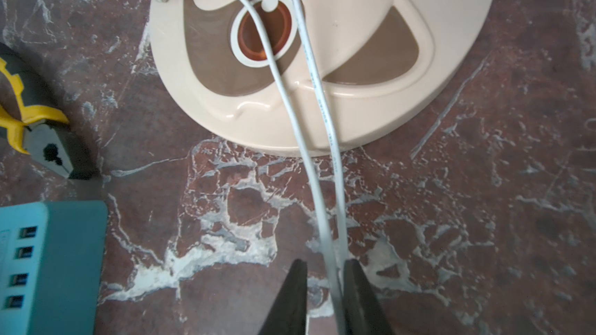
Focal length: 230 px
<question>If x were measured rightward from the left edge, which of the light blue power strip and the image centre would have the higher x, the object or the centre?</question>
<answer>The centre.</answer>
<question>Suppose a hand presses on the camera-view right side of the light blue power strip and shoves it sideways; will the light blue power strip go toward the gripper or away from the gripper?</question>
<answer>Away from the gripper.</answer>
